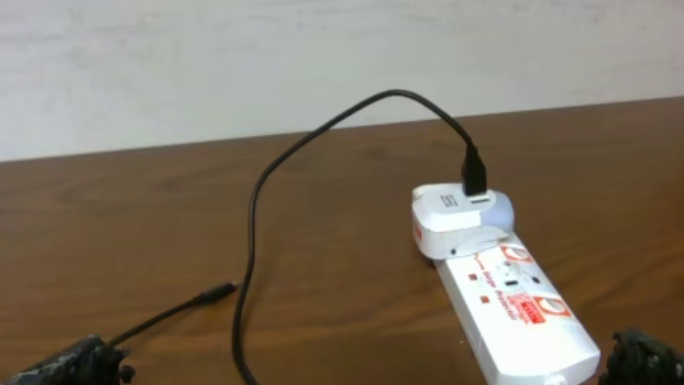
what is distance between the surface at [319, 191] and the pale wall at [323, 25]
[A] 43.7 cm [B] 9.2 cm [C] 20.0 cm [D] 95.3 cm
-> C
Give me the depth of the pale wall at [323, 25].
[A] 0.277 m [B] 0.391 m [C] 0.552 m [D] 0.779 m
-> C
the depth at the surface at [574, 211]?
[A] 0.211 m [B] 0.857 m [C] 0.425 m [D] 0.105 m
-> C
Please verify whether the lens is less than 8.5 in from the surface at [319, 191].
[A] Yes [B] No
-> B
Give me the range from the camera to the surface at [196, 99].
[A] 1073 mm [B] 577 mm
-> B
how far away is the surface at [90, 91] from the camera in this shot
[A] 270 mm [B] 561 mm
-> B
